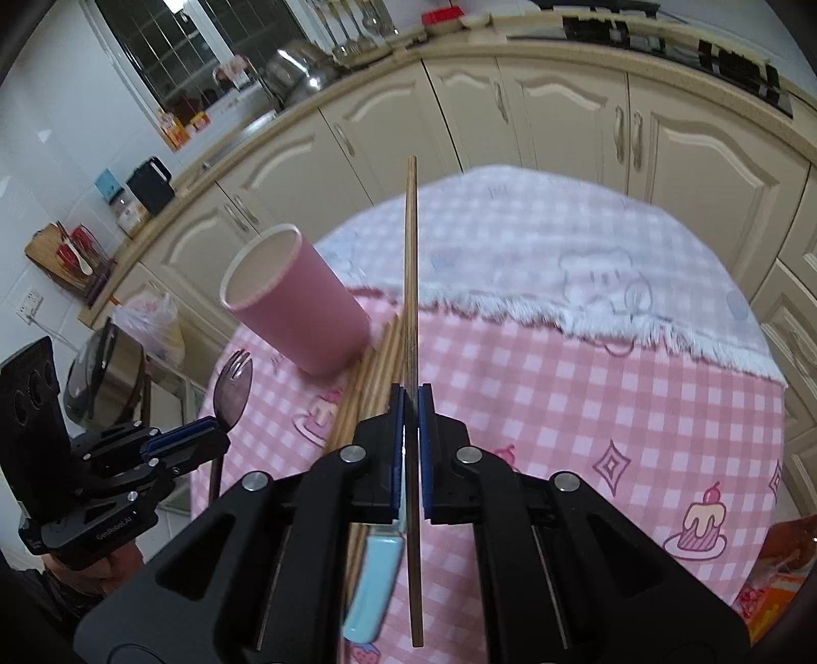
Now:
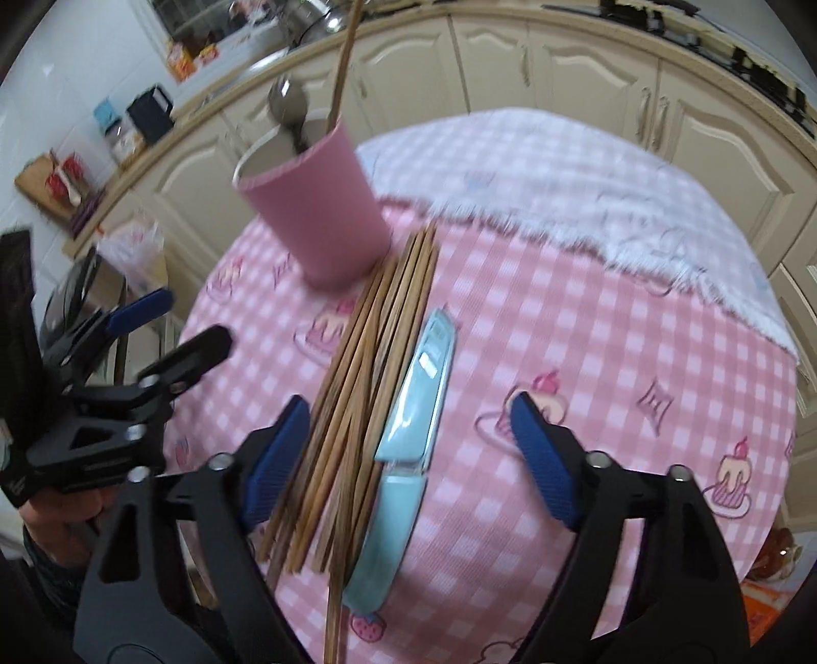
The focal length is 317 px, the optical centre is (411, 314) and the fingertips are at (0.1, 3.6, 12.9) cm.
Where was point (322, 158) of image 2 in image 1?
[292, 276]
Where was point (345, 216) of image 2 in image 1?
[320, 321]
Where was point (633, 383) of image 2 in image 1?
[589, 449]
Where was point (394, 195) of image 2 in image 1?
[368, 286]
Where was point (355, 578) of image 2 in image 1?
[350, 616]
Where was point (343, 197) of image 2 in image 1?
[315, 306]
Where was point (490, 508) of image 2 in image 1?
[457, 563]
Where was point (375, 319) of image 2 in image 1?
[356, 409]
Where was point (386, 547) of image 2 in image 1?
[373, 592]
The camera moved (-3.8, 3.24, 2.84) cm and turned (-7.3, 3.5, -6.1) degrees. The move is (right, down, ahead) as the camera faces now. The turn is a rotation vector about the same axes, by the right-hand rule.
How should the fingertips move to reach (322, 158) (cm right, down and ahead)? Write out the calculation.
Same point in image 1: (292, 276)
Lens distortion: too large to triangulate
Depth ≈ 15.5 cm
Right of the camera ≈ -4.9 cm
Down from the camera ≈ -8.6 cm
From the fingertips = (right, down, depth) - fingertips = (-4.9, -8.6, 15.5) - (0.1, 3.6, 12.9) = (-5.0, -12.2, 2.6) cm
Between the fingers? no
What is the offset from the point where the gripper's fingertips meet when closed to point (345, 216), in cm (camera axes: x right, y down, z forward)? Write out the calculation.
Same point in image 1: (320, 321)
Lens distortion: too large to triangulate
Depth ≈ 19.2 cm
Right of the camera ≈ -4.2 cm
Down from the camera ≈ -6.3 cm
From the fingertips = (right, down, depth) - fingertips = (-4.2, -6.3, 19.2) - (0.1, 3.6, 12.9) = (-4.3, -9.9, 6.3) cm
Between the fingers? no
